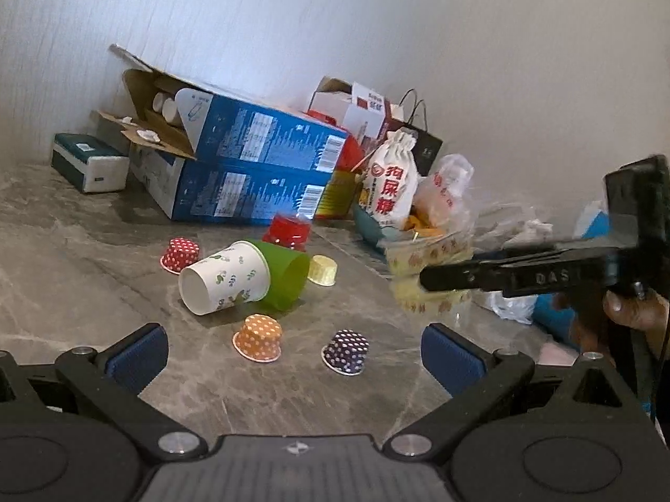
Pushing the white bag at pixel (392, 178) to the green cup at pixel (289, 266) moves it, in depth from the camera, closer
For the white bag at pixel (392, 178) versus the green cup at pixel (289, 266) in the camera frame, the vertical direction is up.
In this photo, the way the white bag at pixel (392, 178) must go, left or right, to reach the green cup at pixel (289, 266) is left.
